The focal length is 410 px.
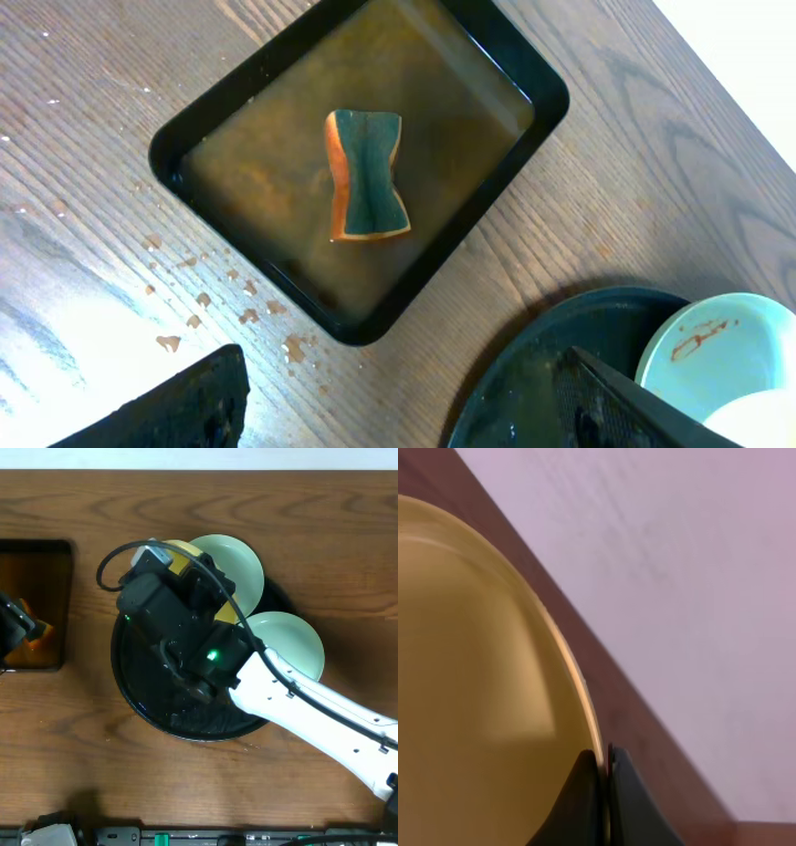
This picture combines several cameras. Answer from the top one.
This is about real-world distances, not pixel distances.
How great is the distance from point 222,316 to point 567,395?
0.243 m

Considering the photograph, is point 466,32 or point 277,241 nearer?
point 277,241

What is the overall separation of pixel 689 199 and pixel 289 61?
1.335 feet

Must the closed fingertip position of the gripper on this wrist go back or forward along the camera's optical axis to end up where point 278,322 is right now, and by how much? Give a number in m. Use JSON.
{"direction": "forward", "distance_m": 0.187}

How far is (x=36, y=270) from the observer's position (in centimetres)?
24.5

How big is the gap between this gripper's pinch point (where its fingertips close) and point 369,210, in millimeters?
190

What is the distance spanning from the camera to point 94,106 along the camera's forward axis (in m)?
0.264

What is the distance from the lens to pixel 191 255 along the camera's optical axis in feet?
0.889

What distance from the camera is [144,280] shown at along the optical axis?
26.1cm

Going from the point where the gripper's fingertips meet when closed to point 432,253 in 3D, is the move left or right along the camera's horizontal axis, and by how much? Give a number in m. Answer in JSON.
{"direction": "right", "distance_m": 0.025}

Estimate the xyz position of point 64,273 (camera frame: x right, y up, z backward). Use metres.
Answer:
(-0.211, -0.030, -0.249)

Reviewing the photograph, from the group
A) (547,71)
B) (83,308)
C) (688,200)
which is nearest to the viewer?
(83,308)

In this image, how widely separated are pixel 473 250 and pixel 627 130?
0.210 metres

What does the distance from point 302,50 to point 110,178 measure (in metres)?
0.160

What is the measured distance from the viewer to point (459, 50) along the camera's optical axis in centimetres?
34.7

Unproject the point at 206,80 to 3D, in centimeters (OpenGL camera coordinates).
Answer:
(-13.9, 10.3, -28.6)

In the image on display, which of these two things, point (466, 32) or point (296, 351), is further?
point (466, 32)

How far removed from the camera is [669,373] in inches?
13.90

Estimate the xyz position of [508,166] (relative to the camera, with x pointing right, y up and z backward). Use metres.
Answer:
(0.090, 0.050, -0.340)

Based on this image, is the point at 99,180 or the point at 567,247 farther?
the point at 567,247

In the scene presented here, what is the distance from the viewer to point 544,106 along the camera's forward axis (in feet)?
1.145

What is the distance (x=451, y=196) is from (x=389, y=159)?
6.9 centimetres

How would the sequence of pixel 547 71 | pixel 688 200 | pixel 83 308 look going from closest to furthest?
pixel 83 308 < pixel 547 71 < pixel 688 200

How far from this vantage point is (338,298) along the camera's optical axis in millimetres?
295

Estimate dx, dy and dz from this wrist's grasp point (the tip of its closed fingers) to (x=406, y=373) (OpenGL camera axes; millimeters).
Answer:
(5, -79, -210)

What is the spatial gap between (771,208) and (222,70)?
1.881 ft

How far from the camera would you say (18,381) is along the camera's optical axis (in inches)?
9.33
